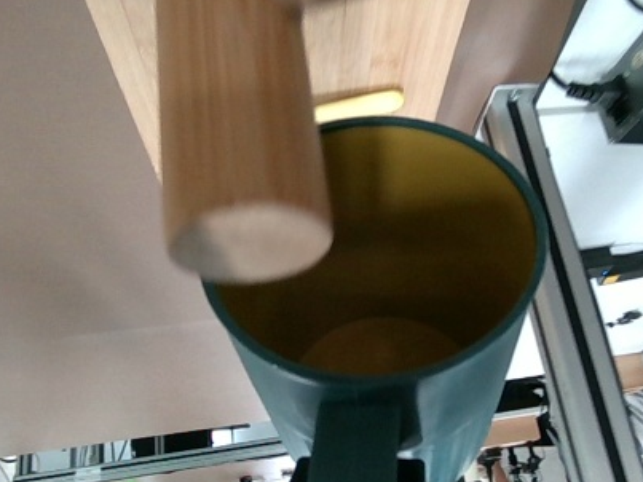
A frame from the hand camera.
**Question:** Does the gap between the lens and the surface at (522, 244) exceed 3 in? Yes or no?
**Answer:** Yes.

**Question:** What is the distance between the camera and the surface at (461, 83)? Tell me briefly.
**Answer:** The surface at (461, 83) sits 512 mm from the camera.

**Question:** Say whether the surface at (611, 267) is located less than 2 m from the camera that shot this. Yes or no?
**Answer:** Yes.

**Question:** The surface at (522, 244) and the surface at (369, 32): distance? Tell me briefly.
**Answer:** The Euclidean distance from the surface at (522, 244) to the surface at (369, 32) measures 319 mm.

